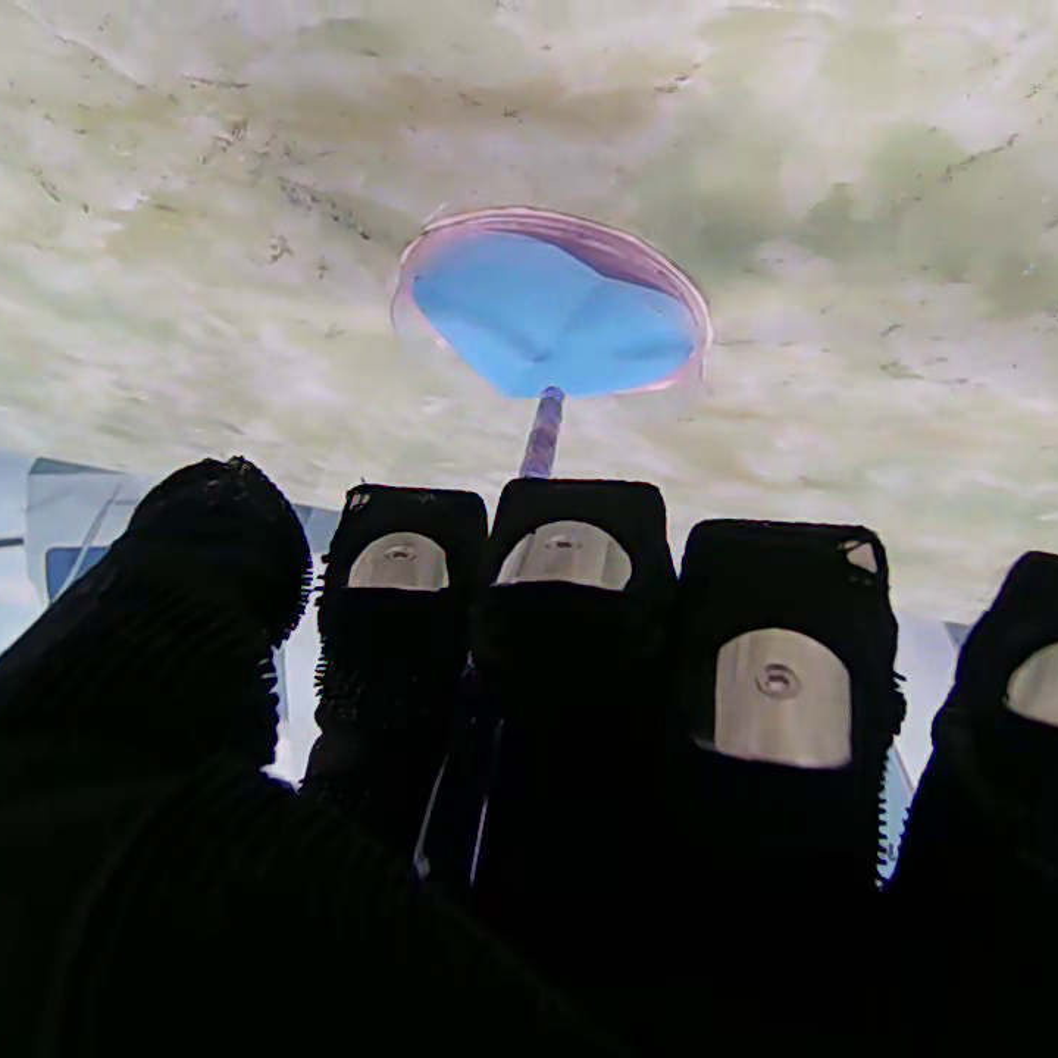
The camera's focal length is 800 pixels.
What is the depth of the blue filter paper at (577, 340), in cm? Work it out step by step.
Physical size ≈ 7.2 cm
Opposite edges: (421, 271), (663, 378)
Apparent size = √((663 - 421)² + (378 - 271)²) = 265 px
Distance = focal length · physical size / apparent size = 800 · 7.2 / 265 = 21.7 cm
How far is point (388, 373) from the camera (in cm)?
26.0
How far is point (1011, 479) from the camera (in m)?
0.24
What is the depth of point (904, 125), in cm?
14.0
